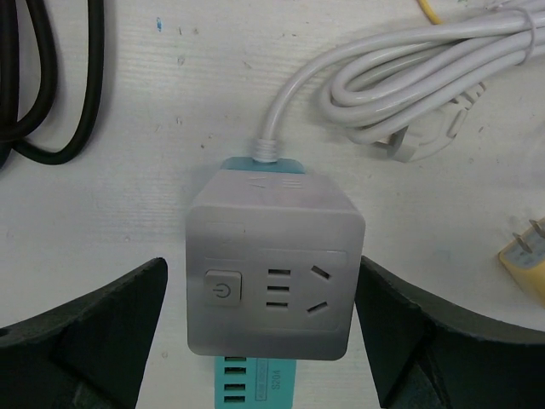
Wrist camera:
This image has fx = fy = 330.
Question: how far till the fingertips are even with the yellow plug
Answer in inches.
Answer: 1.3 in

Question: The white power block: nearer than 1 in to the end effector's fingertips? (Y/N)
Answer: N

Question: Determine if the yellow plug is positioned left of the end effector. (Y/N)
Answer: N

